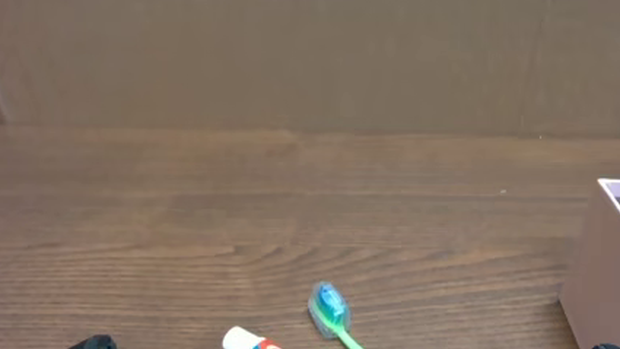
<question>Find the distance between the surface at <113, 47> and the surface at <307, 272>. (in centimeters) Use a full sentence.</question>
<answer>From the surface at <113, 47> to the surface at <307, 272> it is 39.0 cm.</answer>
<question>What's the depth of the surface at <73, 140> in this frame, in centimeters? Use a full sentence.</question>
<answer>Looking through the camera, the surface at <73, 140> is about 61.0 cm away.</answer>
<question>Compare the depth of the surface at <291, 121> and the surface at <307, 272>; which is closer to the camera? Use a full sentence.</question>
<answer>Out of the surface at <291, 121> and the surface at <307, 272>, closest to the camera is the surface at <307, 272>.</answer>
<question>Would you say the surface at <374, 301> sits under 20 cm away from the camera? Return a boolean.</question>
<answer>False</answer>
<question>Find the distance between the surface at <113, 47> and the camera. (in centimeters) Answer in a sentence.</question>
<answer>The distance between the camera and the surface at <113, 47> comes out to 59.3 cm.</answer>
<question>Say how much deeper the surface at <203, 250> sits than the surface at <603, 194>. (in centimeters) Use a full sentence.</question>
<answer>From the camera, the surface at <203, 250> is more distant than the surface at <603, 194> by 12.8 cm.</answer>
